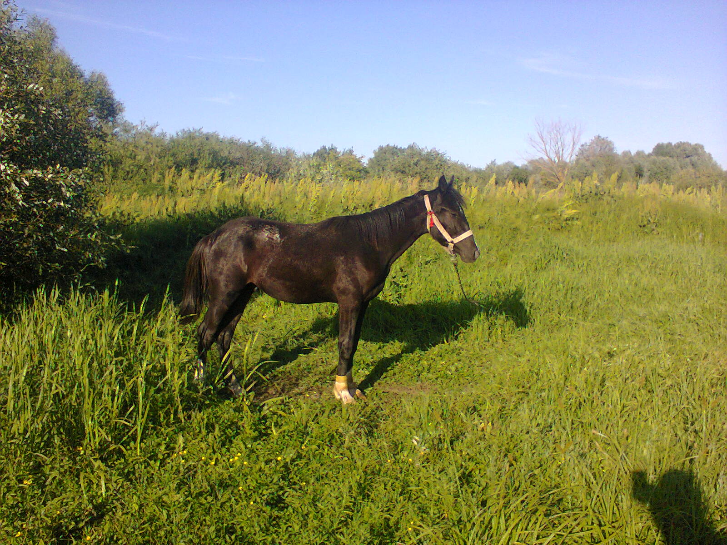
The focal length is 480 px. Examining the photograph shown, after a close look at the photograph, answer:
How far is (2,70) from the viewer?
16.1ft

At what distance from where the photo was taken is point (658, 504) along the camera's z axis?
113 inches

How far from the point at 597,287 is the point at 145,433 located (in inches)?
267

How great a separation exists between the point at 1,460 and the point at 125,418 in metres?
0.74

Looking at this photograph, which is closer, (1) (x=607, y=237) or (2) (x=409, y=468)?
(2) (x=409, y=468)

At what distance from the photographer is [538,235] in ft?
34.4

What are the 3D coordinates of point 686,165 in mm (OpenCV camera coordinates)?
(24977, -8314, 37062)

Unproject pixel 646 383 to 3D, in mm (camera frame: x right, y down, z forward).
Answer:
(2507, 981, 4246)

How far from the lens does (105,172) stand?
41.3 feet

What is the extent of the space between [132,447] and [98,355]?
33.6 inches

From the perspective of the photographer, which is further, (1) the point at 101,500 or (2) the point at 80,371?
(2) the point at 80,371

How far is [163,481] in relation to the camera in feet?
10.2

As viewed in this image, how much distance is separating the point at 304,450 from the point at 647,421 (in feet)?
8.54

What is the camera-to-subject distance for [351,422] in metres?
4.10

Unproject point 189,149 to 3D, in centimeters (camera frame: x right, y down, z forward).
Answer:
(-582, -411, 1600)

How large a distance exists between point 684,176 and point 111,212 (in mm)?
29145

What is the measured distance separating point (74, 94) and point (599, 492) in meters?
12.8

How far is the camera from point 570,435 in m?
3.57

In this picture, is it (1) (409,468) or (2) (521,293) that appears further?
(2) (521,293)

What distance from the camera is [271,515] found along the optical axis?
115 inches

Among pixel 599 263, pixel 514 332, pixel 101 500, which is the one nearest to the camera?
pixel 101 500

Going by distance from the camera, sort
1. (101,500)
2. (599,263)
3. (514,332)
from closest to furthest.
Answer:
(101,500) < (514,332) < (599,263)

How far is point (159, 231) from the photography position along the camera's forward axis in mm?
9508
